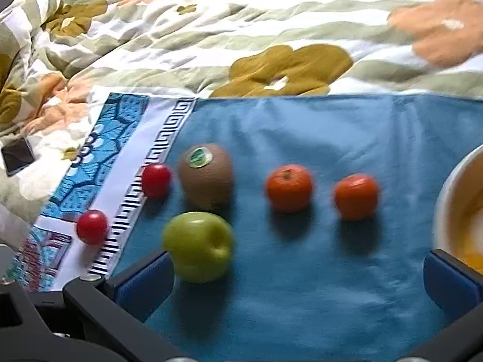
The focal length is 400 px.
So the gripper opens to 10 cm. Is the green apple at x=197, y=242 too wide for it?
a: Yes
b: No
b: No
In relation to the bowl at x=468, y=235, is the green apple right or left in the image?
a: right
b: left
b: left
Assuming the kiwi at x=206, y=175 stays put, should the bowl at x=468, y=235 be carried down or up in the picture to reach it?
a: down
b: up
b: up
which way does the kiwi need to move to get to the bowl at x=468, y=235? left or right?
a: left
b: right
b: right
